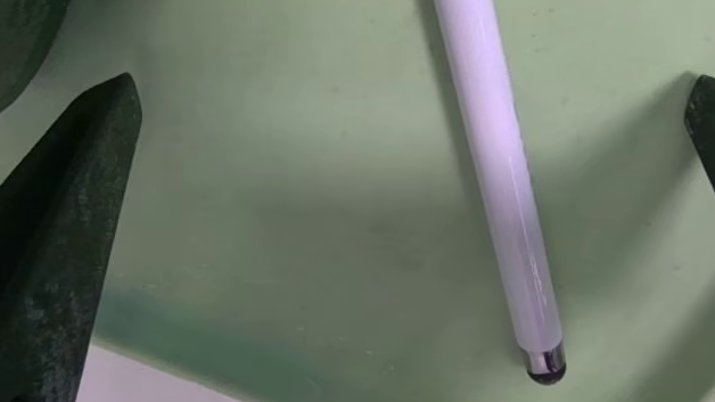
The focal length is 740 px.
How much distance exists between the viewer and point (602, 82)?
4.45 inches

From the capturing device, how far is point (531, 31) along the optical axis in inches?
4.31

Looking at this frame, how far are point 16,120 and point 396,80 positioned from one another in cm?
6.6

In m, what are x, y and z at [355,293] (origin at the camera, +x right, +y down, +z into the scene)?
(0.000, 0.017, 0.139)

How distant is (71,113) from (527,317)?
8.3cm

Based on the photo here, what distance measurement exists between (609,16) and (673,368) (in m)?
0.071

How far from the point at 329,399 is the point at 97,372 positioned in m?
0.051

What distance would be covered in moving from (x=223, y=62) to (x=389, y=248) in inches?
1.74

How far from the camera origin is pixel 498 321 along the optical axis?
0.140m

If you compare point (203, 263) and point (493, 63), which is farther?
point (203, 263)

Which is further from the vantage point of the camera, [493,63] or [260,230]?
[260,230]

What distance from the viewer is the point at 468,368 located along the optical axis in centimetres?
14.7

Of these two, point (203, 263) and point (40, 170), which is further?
point (203, 263)

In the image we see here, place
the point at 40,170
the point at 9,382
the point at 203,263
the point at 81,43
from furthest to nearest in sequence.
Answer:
the point at 203,263, the point at 81,43, the point at 40,170, the point at 9,382

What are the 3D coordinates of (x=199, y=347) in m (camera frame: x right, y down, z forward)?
(-0.030, 0.028, 0.145)

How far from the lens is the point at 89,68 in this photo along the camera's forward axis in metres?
0.118

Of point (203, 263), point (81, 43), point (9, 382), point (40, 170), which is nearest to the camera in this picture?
point (9, 382)

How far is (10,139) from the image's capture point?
12.7 centimetres

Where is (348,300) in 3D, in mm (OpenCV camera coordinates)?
(-2, 18, 140)

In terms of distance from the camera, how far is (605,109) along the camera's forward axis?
0.115m

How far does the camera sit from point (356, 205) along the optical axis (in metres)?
0.129

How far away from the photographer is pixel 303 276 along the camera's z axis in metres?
0.138
